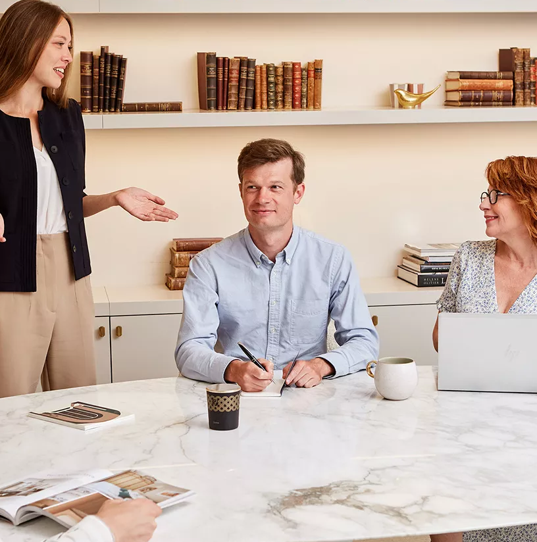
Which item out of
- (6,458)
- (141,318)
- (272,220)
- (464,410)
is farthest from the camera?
(141,318)

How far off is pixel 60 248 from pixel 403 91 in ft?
6.47

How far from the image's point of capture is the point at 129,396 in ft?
6.73

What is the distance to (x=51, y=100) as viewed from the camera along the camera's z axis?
8.69ft

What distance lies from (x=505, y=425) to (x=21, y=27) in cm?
174

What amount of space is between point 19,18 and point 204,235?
1713mm

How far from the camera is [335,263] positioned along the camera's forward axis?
247 cm

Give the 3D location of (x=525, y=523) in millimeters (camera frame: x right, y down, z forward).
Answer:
(417, 410, 1407)

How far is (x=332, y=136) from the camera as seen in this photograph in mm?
4090

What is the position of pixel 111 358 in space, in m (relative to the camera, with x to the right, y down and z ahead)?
(-0.66, 0.36, 3.58)

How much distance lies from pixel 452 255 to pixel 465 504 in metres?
2.64

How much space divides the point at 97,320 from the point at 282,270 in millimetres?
1383

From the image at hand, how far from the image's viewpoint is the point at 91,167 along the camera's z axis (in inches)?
155

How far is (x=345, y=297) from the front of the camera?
245 cm

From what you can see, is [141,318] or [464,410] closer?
[464,410]

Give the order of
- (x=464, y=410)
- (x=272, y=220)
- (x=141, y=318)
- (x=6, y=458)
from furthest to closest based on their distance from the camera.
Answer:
(x=141, y=318)
(x=272, y=220)
(x=464, y=410)
(x=6, y=458)

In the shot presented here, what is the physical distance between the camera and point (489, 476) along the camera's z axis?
1587mm

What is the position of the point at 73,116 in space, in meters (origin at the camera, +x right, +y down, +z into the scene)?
(-0.62, -0.49, 2.71)

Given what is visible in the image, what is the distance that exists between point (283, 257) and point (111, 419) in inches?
31.3

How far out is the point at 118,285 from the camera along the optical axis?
402 centimetres

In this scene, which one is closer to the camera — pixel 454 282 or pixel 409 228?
pixel 454 282

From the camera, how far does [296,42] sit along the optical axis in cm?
397

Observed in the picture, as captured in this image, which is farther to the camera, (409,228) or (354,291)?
(409,228)
